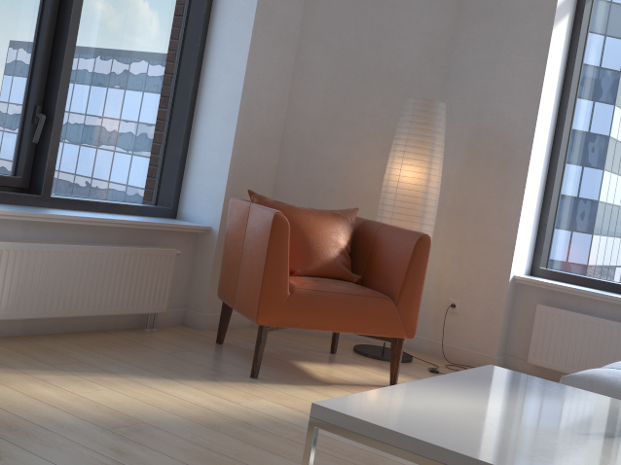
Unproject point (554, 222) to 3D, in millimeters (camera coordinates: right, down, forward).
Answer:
(1575, -67, 5551)

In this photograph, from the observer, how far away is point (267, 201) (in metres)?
4.53

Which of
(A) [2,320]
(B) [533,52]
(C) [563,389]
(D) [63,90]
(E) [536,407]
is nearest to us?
(E) [536,407]

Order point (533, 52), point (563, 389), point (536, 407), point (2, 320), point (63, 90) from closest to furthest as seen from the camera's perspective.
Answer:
point (536, 407), point (563, 389), point (2, 320), point (63, 90), point (533, 52)

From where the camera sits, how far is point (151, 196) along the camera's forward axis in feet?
17.0

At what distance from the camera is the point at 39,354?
3.87 meters

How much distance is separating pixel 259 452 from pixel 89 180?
7.49 ft

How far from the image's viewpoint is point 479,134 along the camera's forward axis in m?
5.37

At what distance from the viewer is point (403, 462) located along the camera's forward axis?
3186 millimetres

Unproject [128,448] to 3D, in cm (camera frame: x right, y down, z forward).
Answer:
(-59, 70, 285)

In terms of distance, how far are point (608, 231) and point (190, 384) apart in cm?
293

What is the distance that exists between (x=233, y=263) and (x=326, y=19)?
179 cm

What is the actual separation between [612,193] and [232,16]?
8.48ft

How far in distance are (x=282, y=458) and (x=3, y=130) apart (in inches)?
90.1

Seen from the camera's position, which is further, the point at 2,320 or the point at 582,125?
the point at 582,125

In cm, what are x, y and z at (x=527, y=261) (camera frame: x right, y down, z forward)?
(136, 18, 542)

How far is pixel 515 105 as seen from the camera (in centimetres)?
524

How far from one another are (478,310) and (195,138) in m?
2.02

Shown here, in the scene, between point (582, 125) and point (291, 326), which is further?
point (582, 125)

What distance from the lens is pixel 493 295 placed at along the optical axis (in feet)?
17.3

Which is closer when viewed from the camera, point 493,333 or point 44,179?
point 44,179

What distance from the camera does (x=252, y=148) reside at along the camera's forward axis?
5.14 meters

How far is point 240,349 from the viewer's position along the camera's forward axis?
469cm
